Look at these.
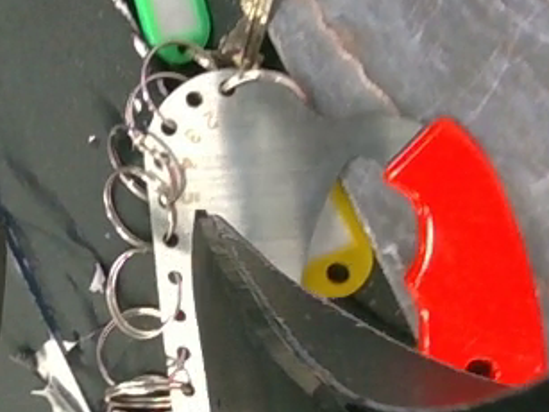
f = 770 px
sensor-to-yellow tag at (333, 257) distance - 21 centimeters
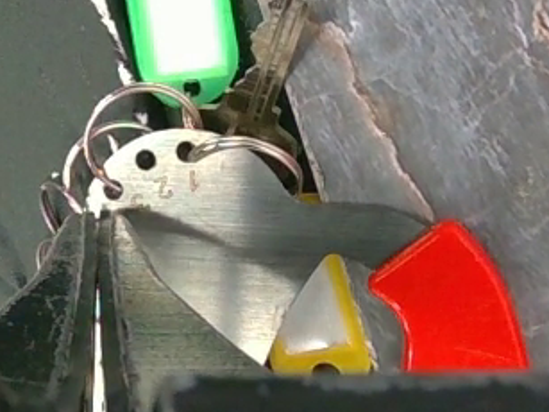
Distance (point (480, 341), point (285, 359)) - 3 centimeters
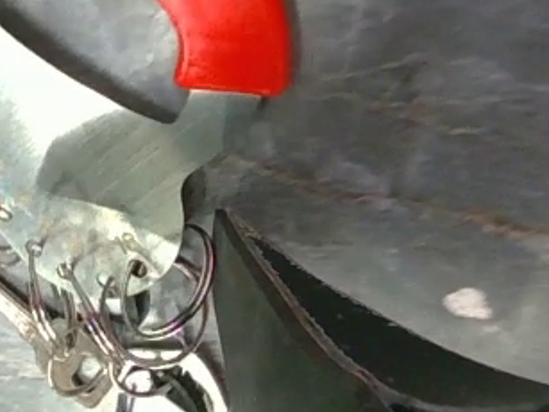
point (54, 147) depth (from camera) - 16 centimeters
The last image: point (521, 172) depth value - 13 centimeters
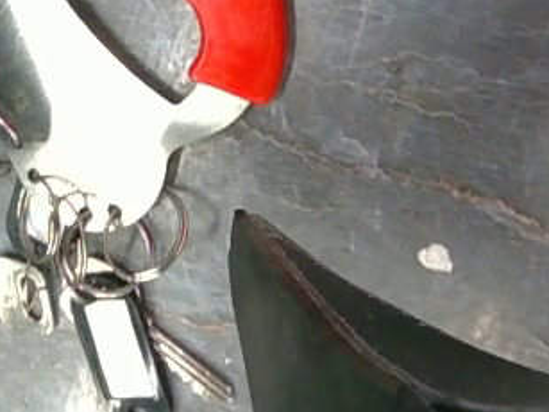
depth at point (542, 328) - 18 centimeters
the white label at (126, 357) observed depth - 21 centimeters
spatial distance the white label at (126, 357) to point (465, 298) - 9 centimeters
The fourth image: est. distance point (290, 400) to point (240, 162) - 9 centimeters
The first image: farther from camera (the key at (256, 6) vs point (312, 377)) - the key at (256, 6)
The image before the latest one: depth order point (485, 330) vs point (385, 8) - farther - point (485, 330)
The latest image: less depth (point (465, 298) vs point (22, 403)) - point (465, 298)
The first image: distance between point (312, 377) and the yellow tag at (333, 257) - 13 centimeters
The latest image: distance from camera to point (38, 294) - 22 centimeters
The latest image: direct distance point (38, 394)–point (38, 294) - 3 centimeters
